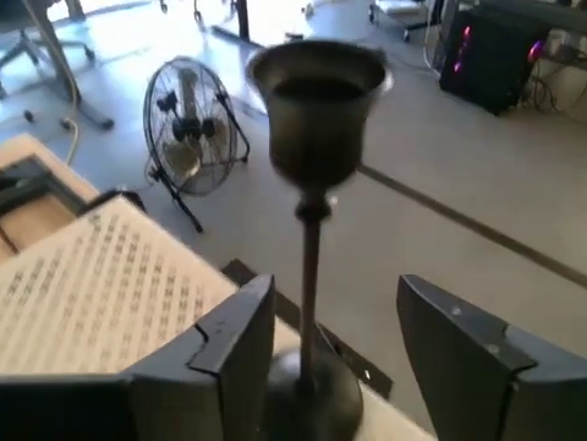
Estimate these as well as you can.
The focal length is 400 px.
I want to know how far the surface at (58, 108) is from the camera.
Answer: Seen from the camera, the surface at (58, 108) lies at a depth of 7.9 ft.
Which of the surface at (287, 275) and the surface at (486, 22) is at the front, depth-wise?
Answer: Between the surface at (486, 22) and the surface at (287, 275), the nearer to the camera turns out to be the surface at (287, 275).
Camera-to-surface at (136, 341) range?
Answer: The scene depth at the surface at (136, 341) is 0.8 ft.
